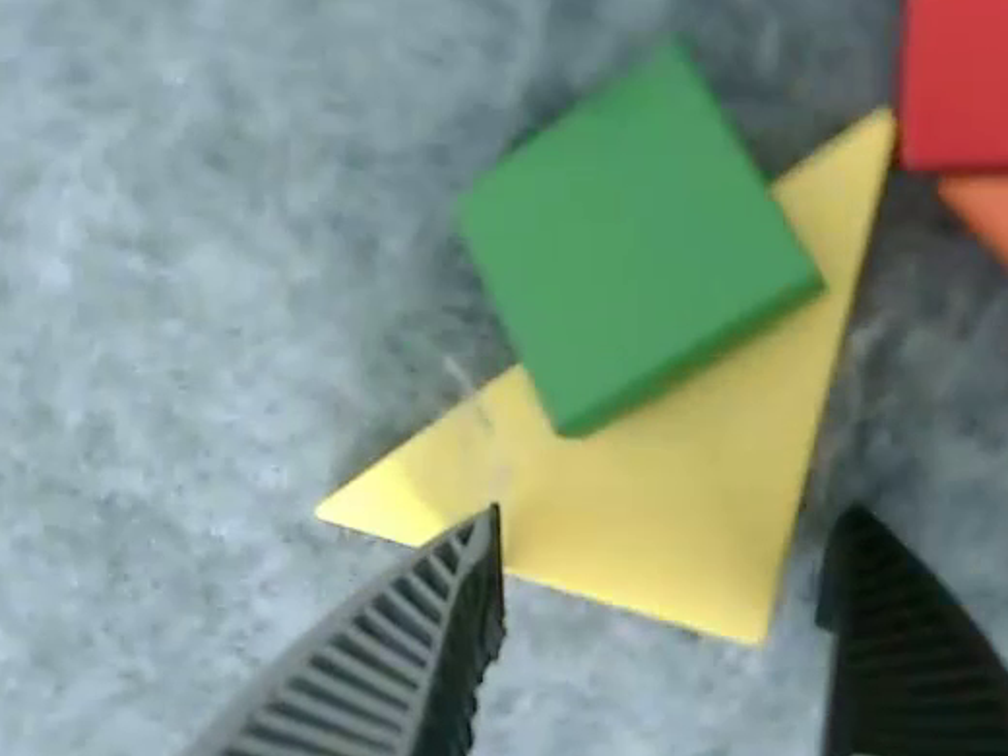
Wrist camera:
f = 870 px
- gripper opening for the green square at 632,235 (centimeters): 3.8
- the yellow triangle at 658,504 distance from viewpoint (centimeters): 12.4
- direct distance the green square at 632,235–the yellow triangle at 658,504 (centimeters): 3.8
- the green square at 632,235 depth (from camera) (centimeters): 11.1
